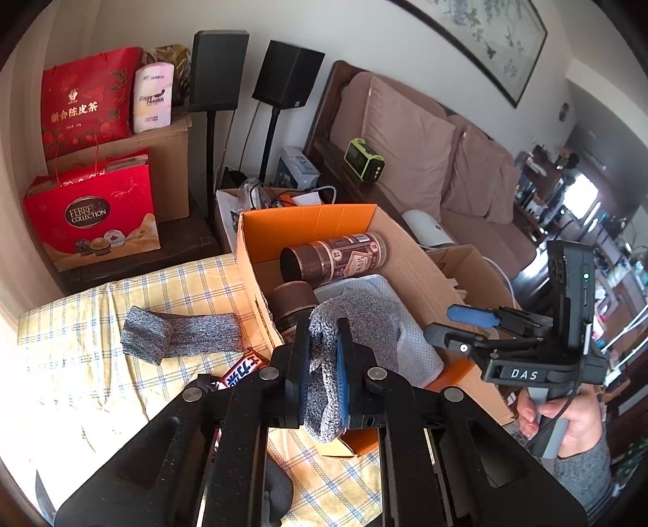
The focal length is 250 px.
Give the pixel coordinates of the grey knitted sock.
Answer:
(325, 365)

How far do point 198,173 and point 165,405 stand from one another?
824 millimetres

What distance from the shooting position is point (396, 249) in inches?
16.08

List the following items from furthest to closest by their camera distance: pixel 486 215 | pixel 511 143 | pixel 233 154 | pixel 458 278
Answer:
pixel 511 143 > pixel 486 215 > pixel 233 154 > pixel 458 278

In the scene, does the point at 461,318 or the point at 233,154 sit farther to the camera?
the point at 233,154

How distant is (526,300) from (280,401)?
8.637 ft

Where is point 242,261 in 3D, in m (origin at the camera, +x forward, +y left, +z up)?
(0.298, 0.097, 0.000)

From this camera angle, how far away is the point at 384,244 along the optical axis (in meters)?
0.398

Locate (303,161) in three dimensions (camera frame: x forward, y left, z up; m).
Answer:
(0.908, 0.068, 0.382)

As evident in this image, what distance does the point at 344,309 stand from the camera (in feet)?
0.447

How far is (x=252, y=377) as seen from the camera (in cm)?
7.6

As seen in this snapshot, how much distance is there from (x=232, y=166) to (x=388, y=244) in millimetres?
771

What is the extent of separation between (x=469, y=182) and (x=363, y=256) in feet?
4.015

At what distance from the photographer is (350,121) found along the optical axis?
834 mm

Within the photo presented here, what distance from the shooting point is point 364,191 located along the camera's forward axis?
0.685 meters

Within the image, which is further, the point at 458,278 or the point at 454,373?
the point at 458,278

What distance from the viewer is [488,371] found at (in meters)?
0.124

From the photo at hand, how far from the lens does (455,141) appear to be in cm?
105.8
